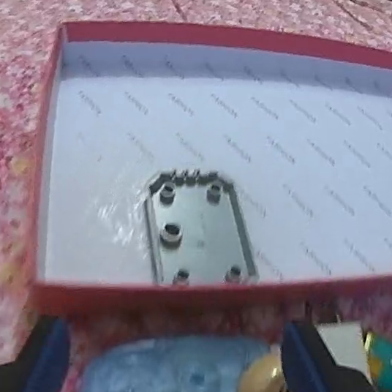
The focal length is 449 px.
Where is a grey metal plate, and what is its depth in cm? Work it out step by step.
Position in the image: (200, 232)
Opposite edges: (146, 235), (243, 221)
Span in pixels = √((243 - 146)² + (235 - 221)²) = 98 px
Actual span ≈ 4.7 cm
Depth = focal length × actual span / span in pixels = 449 × 4.7 / 98 = 21.5 cm
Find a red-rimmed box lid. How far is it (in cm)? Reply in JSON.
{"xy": [267, 43], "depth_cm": 28.5}
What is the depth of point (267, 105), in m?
0.28
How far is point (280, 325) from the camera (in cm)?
19.1
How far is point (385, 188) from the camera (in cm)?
24.9
